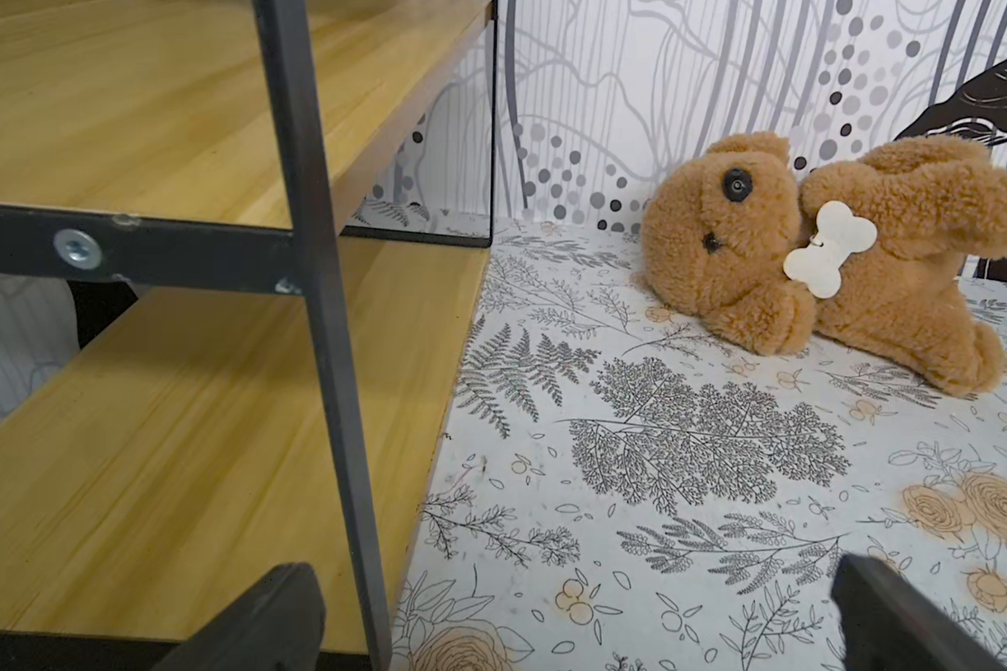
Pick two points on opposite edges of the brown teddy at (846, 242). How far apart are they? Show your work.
Actual size: about 20.9 cm
Opposite edges: (651, 202), (962, 267)
Apparent size = sqrt((962 - 651)^2 + (267 - 202)^2) = 318 px
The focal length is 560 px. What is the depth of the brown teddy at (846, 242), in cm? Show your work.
Distance = focal length * actual size / apparent size = 560 * 20.9 / 318 = 36.8 cm
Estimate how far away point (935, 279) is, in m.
0.363
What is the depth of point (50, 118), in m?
0.127
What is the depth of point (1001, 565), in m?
0.261
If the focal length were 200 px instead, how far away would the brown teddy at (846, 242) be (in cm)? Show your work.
Distance = focal length * actual size / apparent size = 200 * 20.9 / 318 = 13.1 cm
